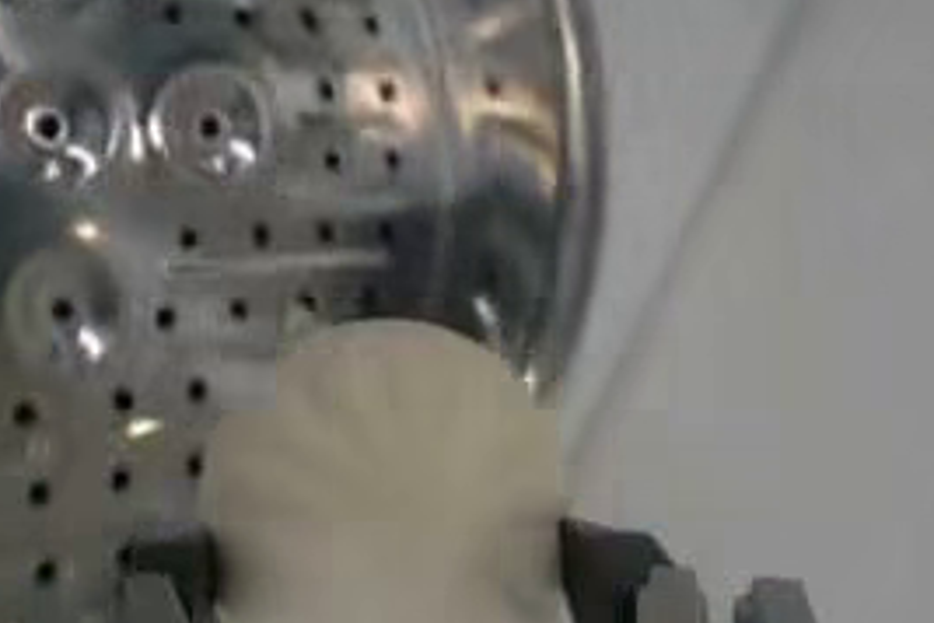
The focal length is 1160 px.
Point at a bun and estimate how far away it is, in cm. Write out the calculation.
Location: (386, 495)
Endpoints: (201, 491), (561, 491)
Size in pixels = 561 - 201 = 360 px
Actual size ~ 7.1 cm
Depth = focal length * actual size / size in pixels = 1160 * 7.1 / 360 = 22.9 cm
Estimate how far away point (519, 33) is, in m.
0.365
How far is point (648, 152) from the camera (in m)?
0.666
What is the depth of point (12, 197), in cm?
32.7
